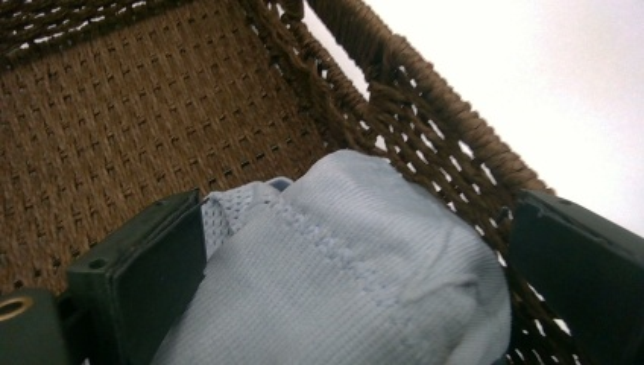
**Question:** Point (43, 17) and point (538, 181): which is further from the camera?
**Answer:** point (43, 17)

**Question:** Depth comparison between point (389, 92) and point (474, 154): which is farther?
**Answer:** point (389, 92)

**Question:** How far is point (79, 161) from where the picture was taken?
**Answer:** 9.1 inches

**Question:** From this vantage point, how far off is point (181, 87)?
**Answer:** 10.1 inches

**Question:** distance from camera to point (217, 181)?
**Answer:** 8.9 inches

